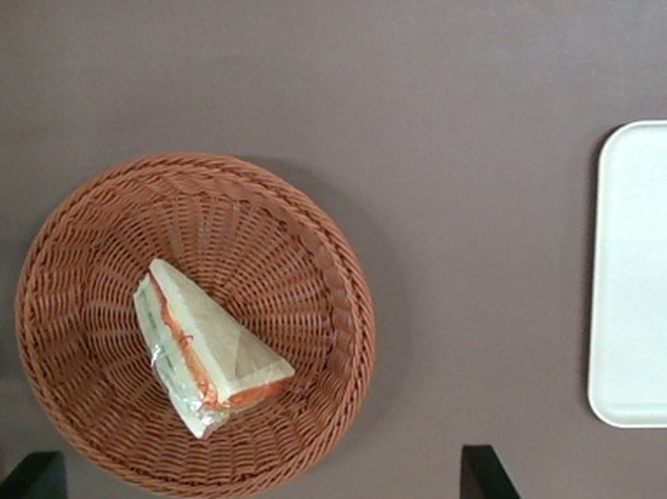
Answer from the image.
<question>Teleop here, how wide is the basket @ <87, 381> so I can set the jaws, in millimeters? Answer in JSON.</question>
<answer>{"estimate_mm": 290}</answer>
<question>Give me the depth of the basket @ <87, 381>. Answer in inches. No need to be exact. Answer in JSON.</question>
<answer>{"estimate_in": 23}</answer>
